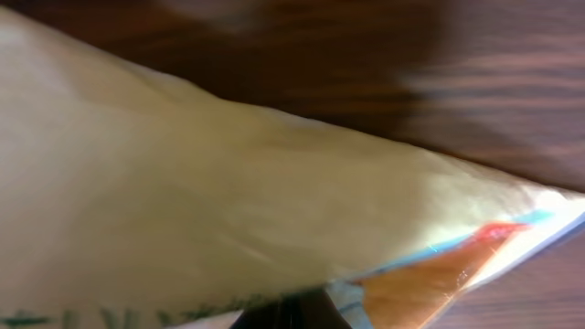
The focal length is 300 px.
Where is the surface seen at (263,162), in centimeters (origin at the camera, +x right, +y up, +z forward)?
(-0.6, 0.0, 7.1)

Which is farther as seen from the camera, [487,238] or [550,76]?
[487,238]

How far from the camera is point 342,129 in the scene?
0.226 ft

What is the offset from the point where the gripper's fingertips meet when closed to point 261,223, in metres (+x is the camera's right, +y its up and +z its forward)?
(-0.007, 0.019, -0.018)

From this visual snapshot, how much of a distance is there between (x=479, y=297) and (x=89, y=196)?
0.134m

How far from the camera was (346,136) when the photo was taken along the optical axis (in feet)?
0.229

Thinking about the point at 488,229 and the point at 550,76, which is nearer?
the point at 550,76

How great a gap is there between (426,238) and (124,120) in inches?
3.27

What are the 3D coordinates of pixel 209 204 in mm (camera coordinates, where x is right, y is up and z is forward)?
(-20, -10, 74)

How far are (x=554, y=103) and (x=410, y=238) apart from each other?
0.148ft

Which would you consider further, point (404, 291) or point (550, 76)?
point (404, 291)

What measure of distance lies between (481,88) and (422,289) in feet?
0.225

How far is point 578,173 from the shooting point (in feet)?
0.238

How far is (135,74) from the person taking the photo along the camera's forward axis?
63 mm

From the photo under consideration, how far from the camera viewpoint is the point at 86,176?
69mm

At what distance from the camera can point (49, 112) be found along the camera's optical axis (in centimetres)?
6.4

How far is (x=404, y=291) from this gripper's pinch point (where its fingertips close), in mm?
40

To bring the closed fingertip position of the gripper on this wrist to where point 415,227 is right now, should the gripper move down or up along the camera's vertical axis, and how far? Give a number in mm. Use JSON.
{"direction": "up", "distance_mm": 17}

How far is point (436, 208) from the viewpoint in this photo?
0.258 feet

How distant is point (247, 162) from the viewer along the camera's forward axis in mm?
71

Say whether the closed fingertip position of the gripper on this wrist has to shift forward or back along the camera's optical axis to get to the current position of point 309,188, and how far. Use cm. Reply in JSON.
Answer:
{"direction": "back", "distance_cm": 2.0}

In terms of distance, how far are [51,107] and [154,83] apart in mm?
23

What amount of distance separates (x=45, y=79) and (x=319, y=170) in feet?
0.205

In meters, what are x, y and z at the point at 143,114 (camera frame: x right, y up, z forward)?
(-0.032, 0.011, 0.065)

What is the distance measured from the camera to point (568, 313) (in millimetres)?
115
